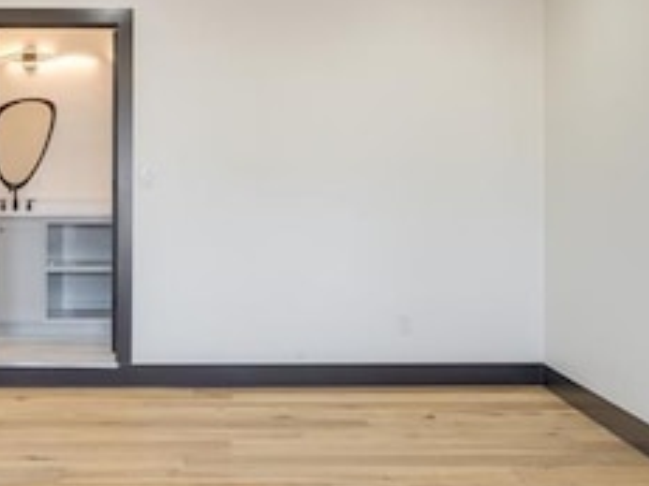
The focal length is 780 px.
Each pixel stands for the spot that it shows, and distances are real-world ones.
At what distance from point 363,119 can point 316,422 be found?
1841 mm

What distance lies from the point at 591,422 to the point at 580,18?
7.17ft

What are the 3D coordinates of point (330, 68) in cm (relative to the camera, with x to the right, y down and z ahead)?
(2, -109, 478)

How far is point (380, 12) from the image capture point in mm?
4791

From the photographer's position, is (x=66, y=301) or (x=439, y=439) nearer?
(x=439, y=439)

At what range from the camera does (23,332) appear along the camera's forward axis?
581 cm

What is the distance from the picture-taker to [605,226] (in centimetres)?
420

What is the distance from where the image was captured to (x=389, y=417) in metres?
4.30

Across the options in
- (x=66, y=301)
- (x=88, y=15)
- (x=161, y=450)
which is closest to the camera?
(x=161, y=450)

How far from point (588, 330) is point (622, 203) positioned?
806mm

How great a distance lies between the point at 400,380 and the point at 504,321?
75 centimetres

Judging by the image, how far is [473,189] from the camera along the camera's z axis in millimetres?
4939

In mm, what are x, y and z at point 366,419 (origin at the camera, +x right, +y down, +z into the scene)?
(199, 907, 4238)

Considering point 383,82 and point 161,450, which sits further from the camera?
point 383,82

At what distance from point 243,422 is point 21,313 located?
8.35 feet

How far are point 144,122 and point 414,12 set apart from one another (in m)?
1.80

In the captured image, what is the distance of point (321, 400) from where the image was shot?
4604mm

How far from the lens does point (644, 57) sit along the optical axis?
372cm

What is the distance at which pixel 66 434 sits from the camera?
3.86 metres

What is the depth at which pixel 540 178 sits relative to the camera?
16.4ft

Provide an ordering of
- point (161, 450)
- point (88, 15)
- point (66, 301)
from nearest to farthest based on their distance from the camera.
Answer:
1. point (161, 450)
2. point (88, 15)
3. point (66, 301)

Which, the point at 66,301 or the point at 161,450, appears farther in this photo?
the point at 66,301

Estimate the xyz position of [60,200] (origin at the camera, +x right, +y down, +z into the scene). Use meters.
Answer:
(-2.17, -0.36, 6.20)
